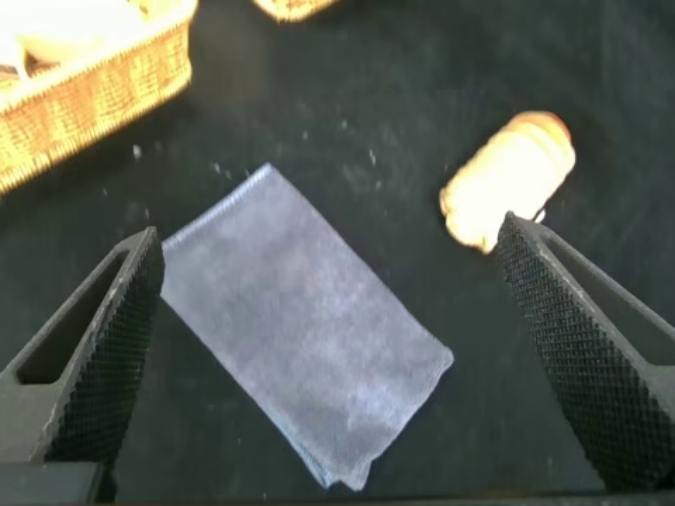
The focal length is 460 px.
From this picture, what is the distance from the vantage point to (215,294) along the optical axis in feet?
0.891

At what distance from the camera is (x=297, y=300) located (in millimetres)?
283

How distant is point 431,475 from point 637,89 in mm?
454

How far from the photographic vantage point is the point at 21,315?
23.9cm

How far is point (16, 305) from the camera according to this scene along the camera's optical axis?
0.240 m

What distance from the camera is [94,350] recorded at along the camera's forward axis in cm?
7.4

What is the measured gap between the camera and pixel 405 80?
405mm

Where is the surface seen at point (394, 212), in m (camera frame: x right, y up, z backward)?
(0.042, 0.030, -0.345)

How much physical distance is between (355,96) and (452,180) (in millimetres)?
107

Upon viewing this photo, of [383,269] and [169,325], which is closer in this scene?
[169,325]

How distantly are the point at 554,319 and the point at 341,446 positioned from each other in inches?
7.26

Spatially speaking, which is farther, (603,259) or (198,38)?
(603,259)

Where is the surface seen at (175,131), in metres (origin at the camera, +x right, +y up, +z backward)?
(-0.116, 0.087, -0.313)

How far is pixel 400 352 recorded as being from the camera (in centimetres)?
28.8

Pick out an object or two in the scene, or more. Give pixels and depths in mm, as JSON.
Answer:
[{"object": "grey cloth", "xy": [303, 331], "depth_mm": 274}]

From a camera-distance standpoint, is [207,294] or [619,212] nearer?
[207,294]

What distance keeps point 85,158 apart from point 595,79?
0.486m

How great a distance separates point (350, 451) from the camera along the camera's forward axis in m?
0.257
